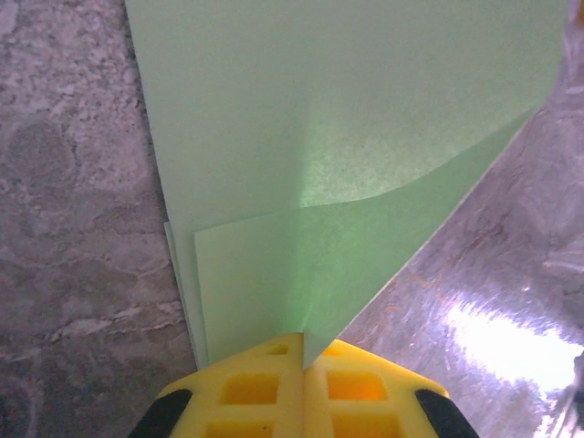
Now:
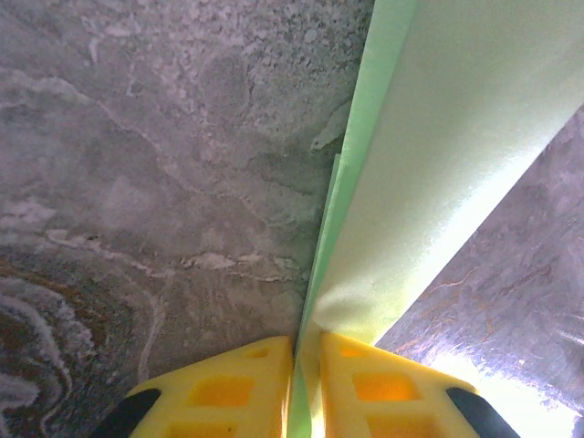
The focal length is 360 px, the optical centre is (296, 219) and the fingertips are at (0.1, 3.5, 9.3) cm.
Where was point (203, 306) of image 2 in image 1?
[86, 372]
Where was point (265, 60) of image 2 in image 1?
[81, 115]
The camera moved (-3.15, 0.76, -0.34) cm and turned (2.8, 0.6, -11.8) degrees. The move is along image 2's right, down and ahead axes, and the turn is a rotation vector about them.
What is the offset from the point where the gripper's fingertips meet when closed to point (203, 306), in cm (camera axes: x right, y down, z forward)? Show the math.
Match in image 1: (86, 372)
Lens distortion: small
Without the rotation = (86, 372) rotated by (-2.8, -0.6, 11.8) degrees = (47, 346)
Parallax in x = 47 − 203 = -156 px
Pixels from centre = 47 − 296 = -249 px
Depth = (focal length × move right − pixels from centre × move ahead) ÷ parallax = (360 × (-3.15) − (-249) × (-0.34)) ÷ (-156) = (-1134 − 84.66) ÷ (-156) = -1218.66 ÷ (-156) = 7.8 cm
Right of the camera = (x − centre x) × depth ÷ focal length = (203 − 296) × 7.8 ÷ 360 = -2.0 cm
Down from the camera = (y − centre y) × depth ÷ focal length = (306 − 219) × 7.8 ÷ 360 = 1.9 cm
Offset = (right, down, depth) − fingertips = (-2.0, 1.9, 7.8) − (0.1, 3.5, 9.3) = (-2.1, -1.6, -1.5) cm
Between the fingers? no
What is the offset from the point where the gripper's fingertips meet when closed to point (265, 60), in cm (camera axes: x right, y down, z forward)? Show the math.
Match in image 1: (81, 115)
Lens distortion: small
Without the rotation = (81, 115) rotated by (-2.8, -0.6, 11.8) degrees = (103, 92)
Parallax in x = 103 − 265 = -162 px
Pixels from centre = 103 − 296 = -193 px
Depth = (focal length × move right − pixels from centre × move ahead) ÷ parallax = (360 × (-3.15) − (-193) × (-0.34)) ÷ (-162) = (-1134 − 65.62) ÷ (-162) = -1199.62 ÷ (-162) = 7.4 cm
Right of the camera = (x − centre x) × depth ÷ focal length = (265 − 296) × 7.4 ÷ 360 = -0.6 cm
Down from the camera = (y − centre y) × depth ÷ focal length = (60 − 219) × 7.4 ÷ 360 = -3.3 cm
Offset = (right, down, depth) − fingertips = (-0.6, -3.3, 7.4) − (0.1, 3.5, 9.3) = (-0.7, -6.8, -1.9) cm
Between the fingers? no
